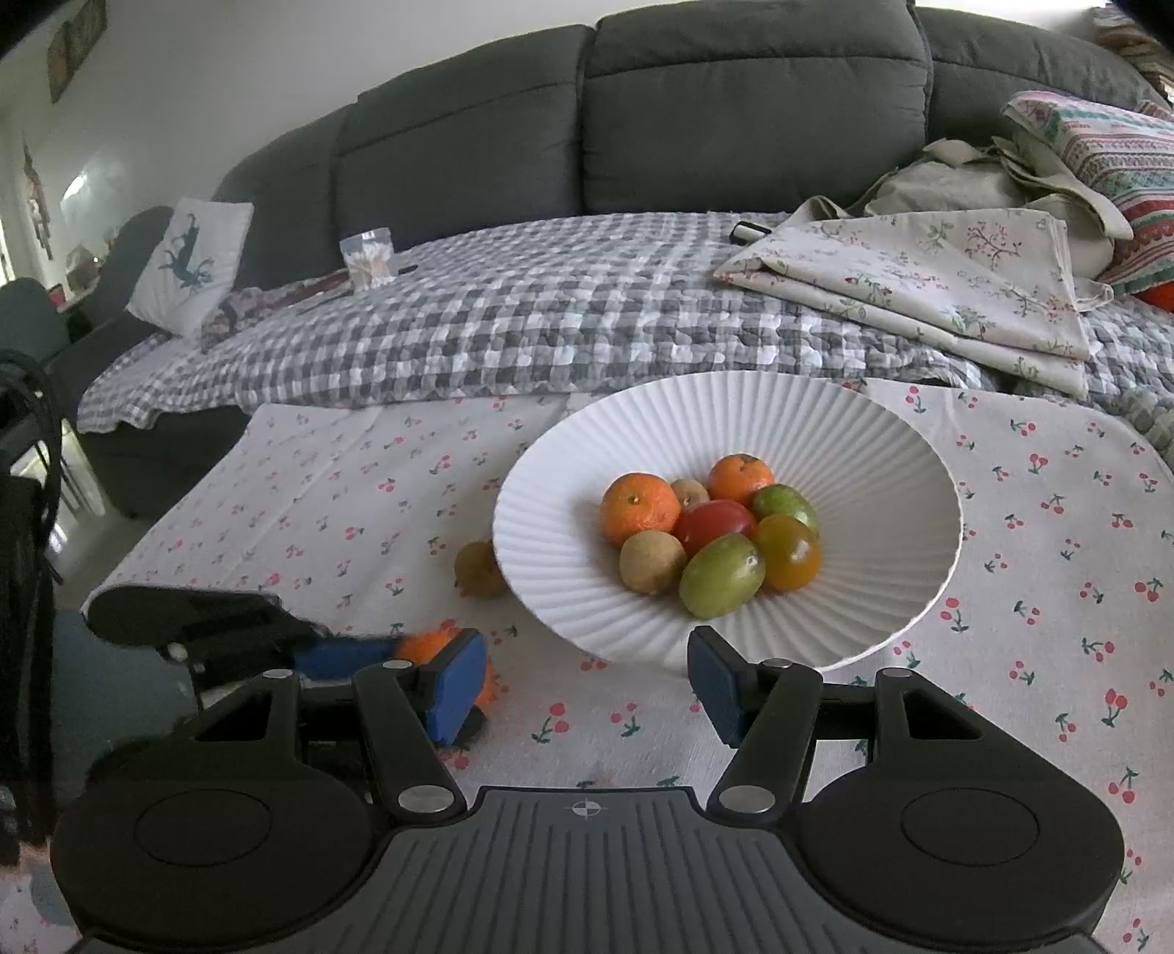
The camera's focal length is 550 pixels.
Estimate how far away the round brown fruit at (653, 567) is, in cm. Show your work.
True size ~ 2.6 cm
Endpoints: (653, 530), (653, 594)
Size in pixels = 594 - 530 = 64 px
Distance = focal length * true size / size in pixels = 550 * 2.6 / 64 = 22.3 cm
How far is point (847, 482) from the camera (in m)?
0.253
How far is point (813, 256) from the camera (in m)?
0.404
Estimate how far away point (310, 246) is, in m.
1.034
